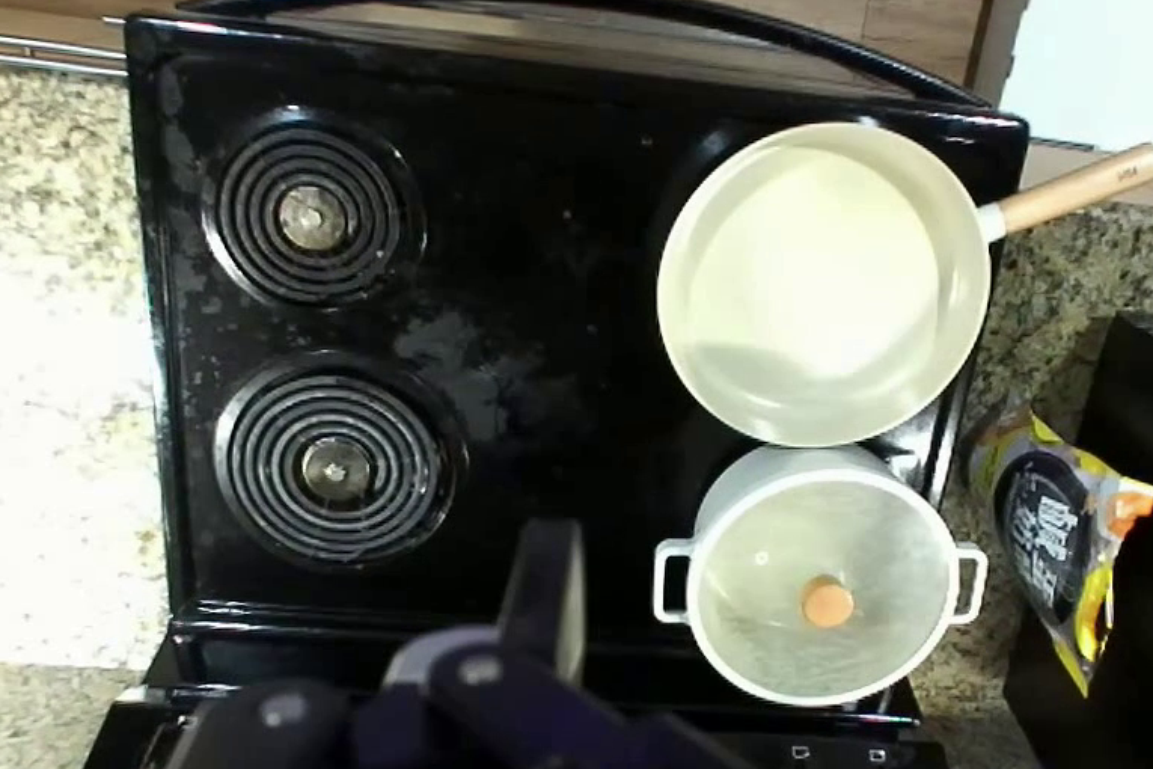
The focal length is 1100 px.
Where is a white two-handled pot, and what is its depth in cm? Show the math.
Pixel: (823, 575)
Opposite edges: (728, 679), (902, 485)
Span in the image = sqrt((902 - 728)^2 + (679 - 485)^2) = 261 px
Real span ≈ 23.9 cm
Depth = focal length * real span / span in the image = 1100 * 23.9 / 261 = 100.7 cm
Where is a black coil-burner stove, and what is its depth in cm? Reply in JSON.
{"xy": [413, 180], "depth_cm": 94.9}
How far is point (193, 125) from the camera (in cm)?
92.2
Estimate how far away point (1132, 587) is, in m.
1.010
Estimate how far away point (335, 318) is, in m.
0.995
